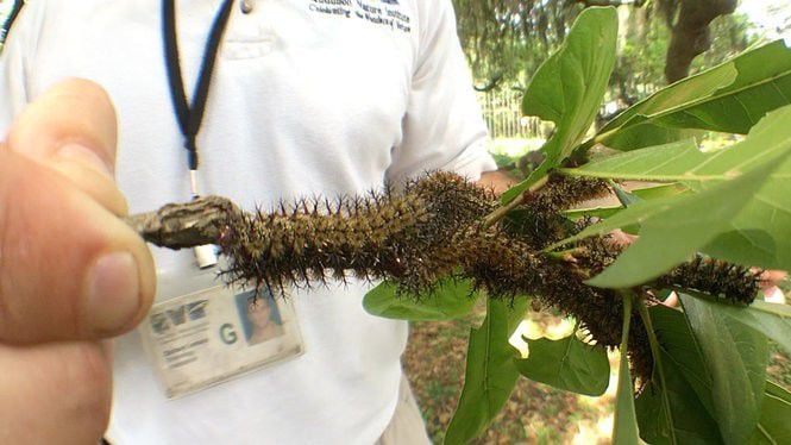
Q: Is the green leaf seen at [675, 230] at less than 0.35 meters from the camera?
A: Yes.
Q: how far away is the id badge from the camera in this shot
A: 0.357 meters.
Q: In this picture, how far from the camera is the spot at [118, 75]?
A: 0.357 meters.
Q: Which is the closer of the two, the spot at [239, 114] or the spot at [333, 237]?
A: The spot at [333, 237].
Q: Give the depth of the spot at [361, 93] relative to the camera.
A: 0.405 meters.
